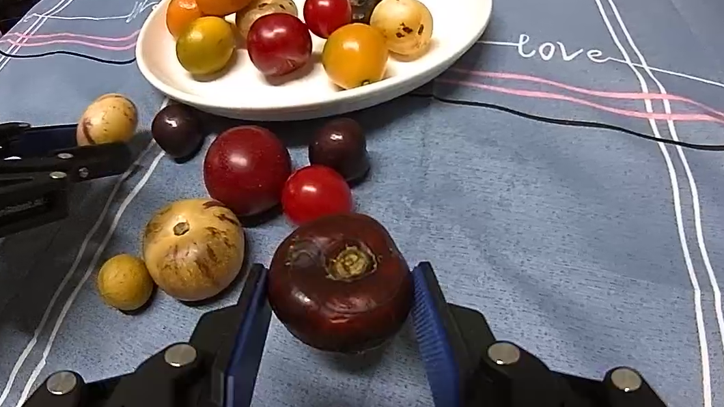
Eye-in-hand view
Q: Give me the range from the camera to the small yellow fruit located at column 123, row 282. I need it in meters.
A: Looks like 0.156 meters.
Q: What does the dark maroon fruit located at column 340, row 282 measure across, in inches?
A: The dark maroon fruit located at column 340, row 282: about 1.5 inches.
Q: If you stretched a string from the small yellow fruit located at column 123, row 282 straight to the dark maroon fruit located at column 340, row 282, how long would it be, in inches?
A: Best guess: 4.1 inches.
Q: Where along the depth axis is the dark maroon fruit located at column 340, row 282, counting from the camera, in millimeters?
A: Estimated at 109 millimeters.
